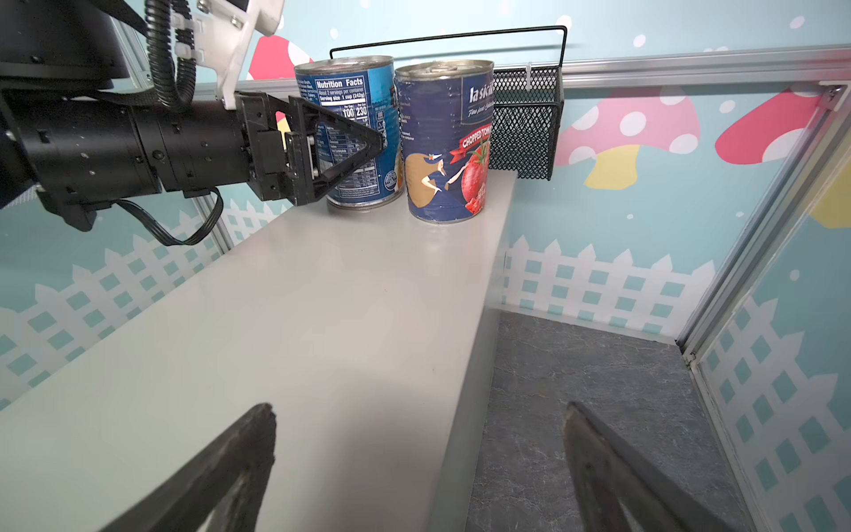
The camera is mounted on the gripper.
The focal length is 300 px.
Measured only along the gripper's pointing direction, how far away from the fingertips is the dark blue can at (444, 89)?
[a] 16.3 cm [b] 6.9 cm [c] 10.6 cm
a
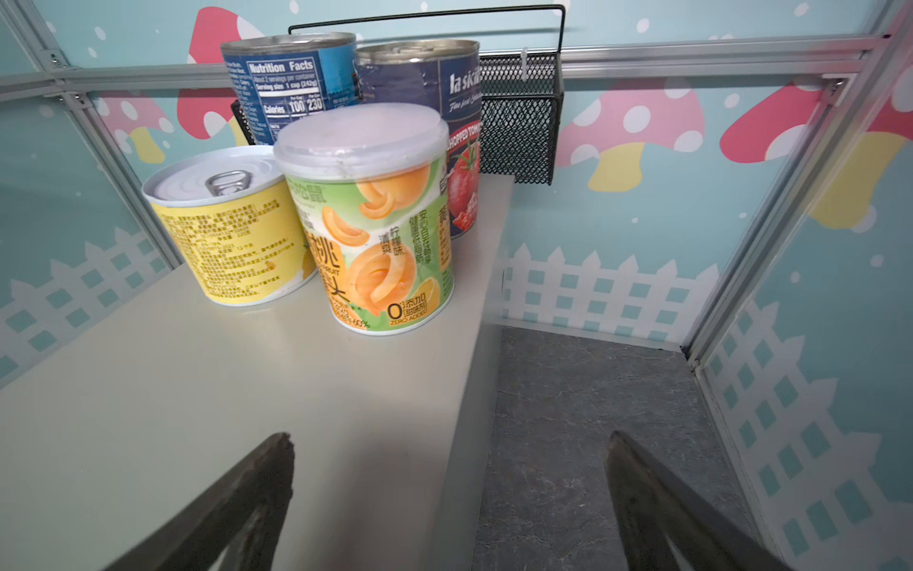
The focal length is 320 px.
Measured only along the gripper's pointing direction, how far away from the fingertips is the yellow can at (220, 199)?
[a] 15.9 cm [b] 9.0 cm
b
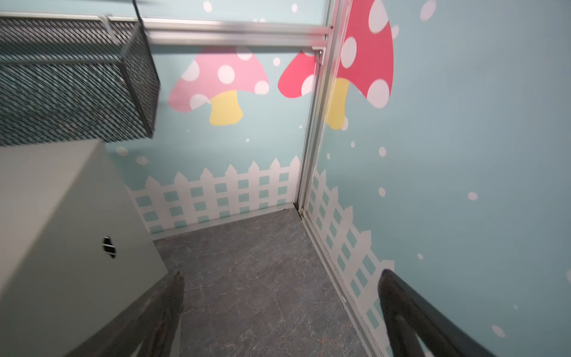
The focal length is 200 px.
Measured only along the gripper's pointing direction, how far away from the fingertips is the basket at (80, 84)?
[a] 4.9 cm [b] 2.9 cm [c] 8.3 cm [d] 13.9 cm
d
